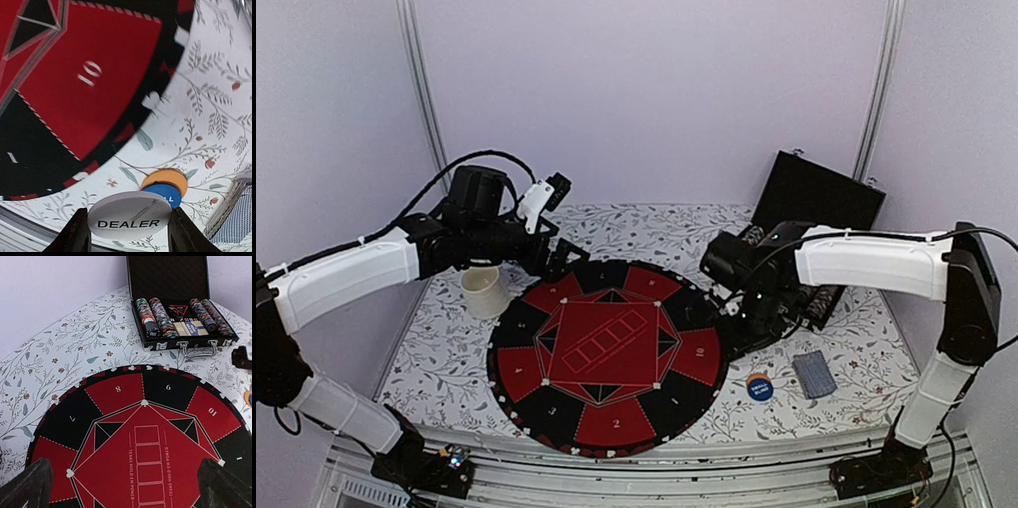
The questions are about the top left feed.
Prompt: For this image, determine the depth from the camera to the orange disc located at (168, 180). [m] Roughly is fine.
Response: 0.17 m.

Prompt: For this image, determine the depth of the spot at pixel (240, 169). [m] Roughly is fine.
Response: 0.17 m.

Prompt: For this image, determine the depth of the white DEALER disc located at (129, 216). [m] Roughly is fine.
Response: 0.08 m.

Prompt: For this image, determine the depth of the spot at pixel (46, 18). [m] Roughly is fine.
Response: 0.12 m.

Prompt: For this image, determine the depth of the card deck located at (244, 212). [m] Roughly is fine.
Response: 0.15 m.

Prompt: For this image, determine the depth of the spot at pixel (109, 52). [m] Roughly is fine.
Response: 0.13 m.

